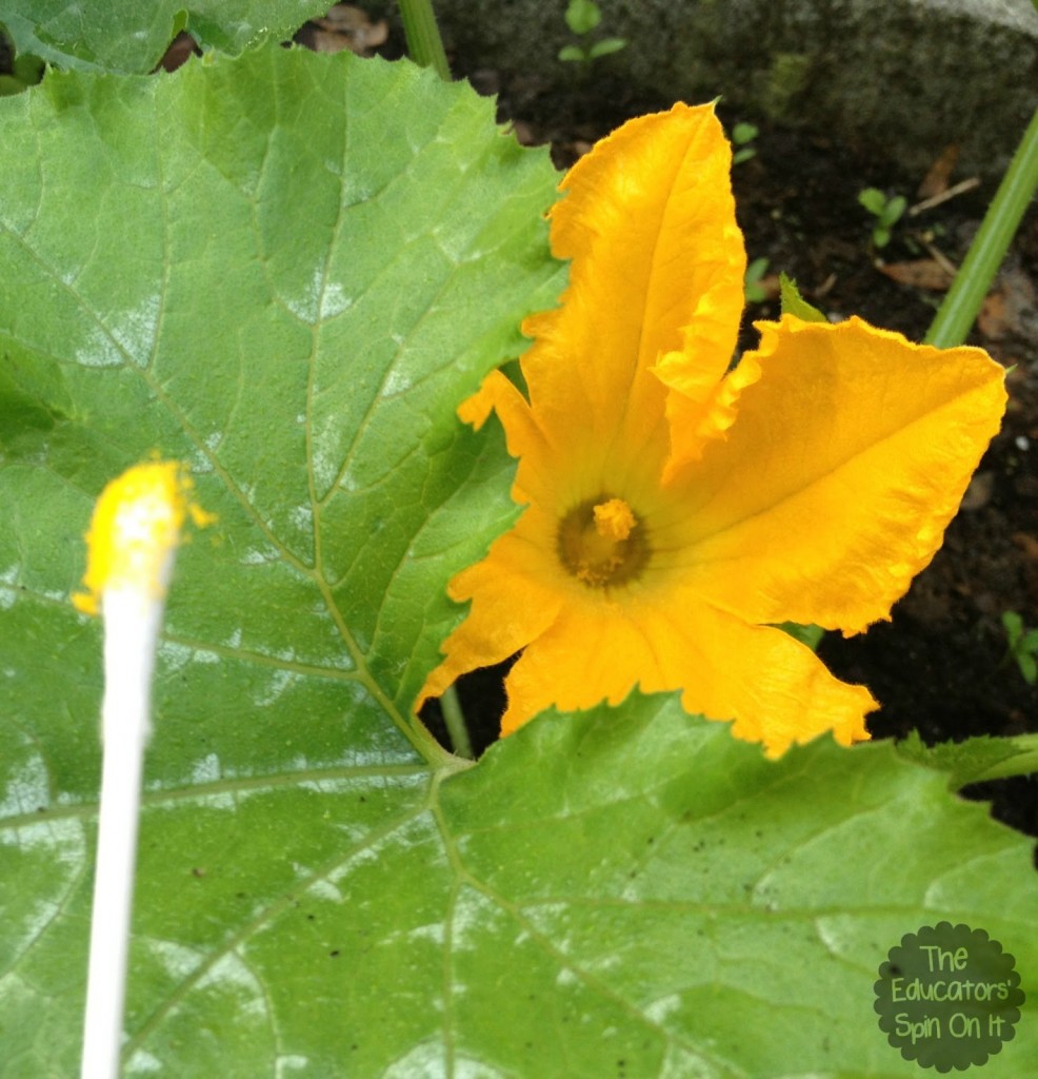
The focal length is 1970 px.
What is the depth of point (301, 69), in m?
0.36
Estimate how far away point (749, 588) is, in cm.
40.5
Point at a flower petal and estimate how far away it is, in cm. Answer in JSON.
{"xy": [685, 664], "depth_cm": 39.8}
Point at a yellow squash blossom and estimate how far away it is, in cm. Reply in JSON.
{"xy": [705, 466], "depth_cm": 40.7}
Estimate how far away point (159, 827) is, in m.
0.34
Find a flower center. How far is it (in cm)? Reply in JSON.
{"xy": [602, 543], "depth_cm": 42.5}
